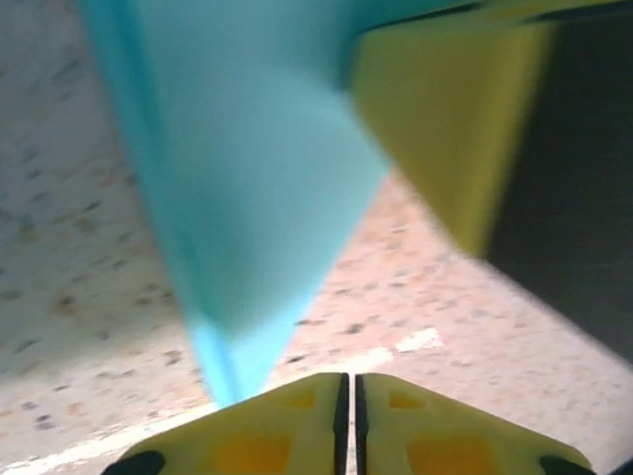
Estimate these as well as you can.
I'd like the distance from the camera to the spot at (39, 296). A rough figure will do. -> About 9cm.
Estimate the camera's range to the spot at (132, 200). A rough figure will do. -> About 9cm.
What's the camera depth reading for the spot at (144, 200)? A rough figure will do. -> About 9cm.
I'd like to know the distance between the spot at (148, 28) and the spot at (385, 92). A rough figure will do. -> About 4cm.
